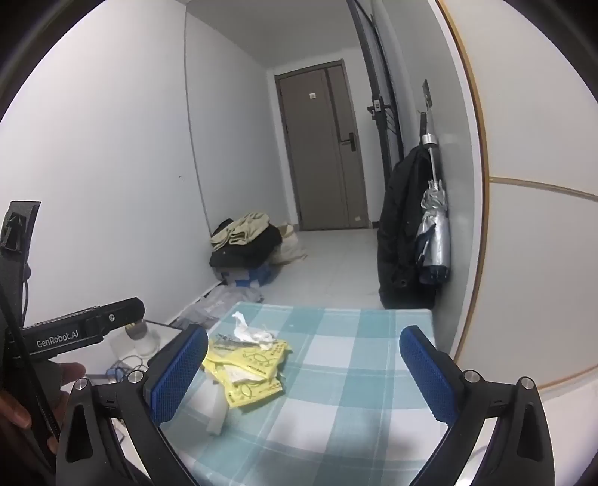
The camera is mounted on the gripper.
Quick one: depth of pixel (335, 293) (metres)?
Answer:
1.196
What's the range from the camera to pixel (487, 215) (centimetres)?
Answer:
28.5
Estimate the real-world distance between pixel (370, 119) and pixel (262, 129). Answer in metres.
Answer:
1.140
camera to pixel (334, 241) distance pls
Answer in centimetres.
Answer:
183.5
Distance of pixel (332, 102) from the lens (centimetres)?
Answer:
208.2
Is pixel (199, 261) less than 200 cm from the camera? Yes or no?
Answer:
Yes.
